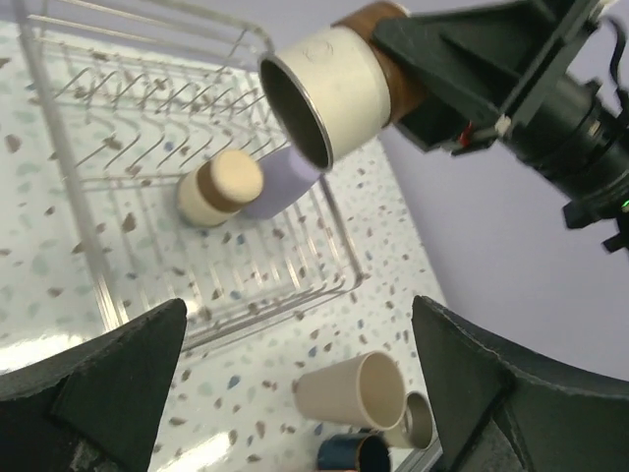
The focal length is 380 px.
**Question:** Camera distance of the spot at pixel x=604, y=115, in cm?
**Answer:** 23.4 cm

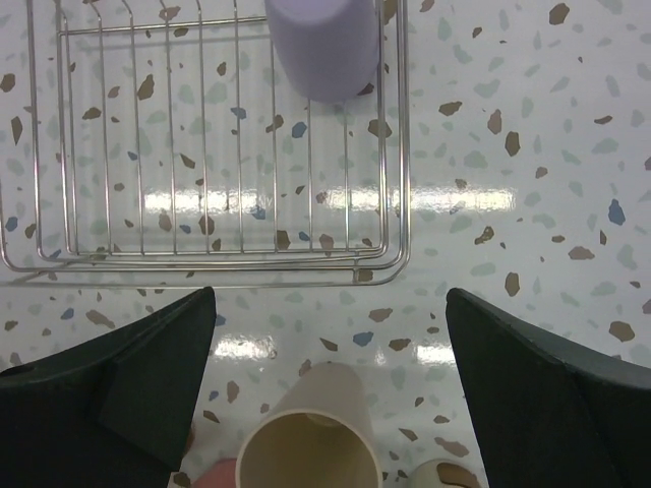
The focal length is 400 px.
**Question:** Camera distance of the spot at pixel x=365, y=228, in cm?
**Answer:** 35.1 cm

